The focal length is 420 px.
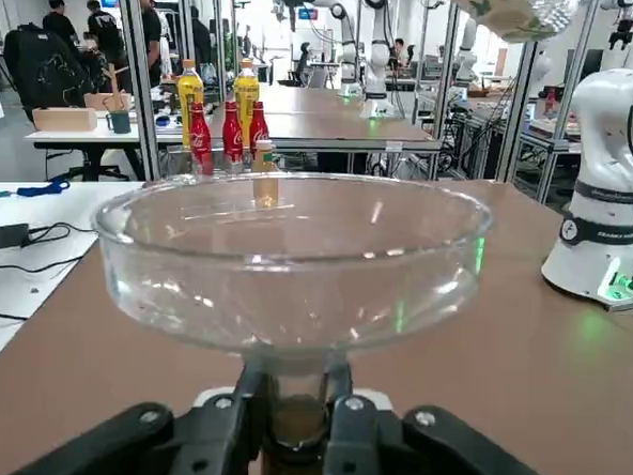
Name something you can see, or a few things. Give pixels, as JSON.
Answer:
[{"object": "funnel", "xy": [289, 256]}]

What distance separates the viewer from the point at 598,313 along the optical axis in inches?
28.43

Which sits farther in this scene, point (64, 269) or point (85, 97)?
point (85, 97)

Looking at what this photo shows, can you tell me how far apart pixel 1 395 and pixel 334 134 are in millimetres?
1795

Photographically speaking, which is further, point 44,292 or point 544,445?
point 44,292

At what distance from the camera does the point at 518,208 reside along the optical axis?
119.8 centimetres

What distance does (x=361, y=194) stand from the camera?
0.665 feet

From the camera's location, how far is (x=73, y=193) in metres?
1.210

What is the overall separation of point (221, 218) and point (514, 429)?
1.595 ft

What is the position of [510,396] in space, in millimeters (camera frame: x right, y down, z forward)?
(260, 213, 547)

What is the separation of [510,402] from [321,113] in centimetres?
235.8

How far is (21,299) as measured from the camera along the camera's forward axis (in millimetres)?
725

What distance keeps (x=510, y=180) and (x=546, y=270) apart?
2.729ft

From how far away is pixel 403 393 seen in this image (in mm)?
550

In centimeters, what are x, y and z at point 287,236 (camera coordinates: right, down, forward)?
(-1.4, 0.0, 20.2)

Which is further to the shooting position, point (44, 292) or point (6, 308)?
point (44, 292)

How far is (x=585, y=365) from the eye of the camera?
0.603m

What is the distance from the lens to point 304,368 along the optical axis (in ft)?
0.384
